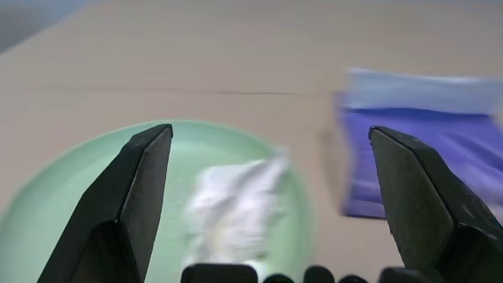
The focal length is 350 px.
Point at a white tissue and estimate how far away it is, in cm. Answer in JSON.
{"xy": [233, 207], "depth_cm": 18.3}
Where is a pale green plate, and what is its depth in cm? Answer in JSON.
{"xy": [27, 231], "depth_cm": 20.6}
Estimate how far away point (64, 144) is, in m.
0.316
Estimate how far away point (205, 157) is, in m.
0.274
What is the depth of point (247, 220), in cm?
18.5
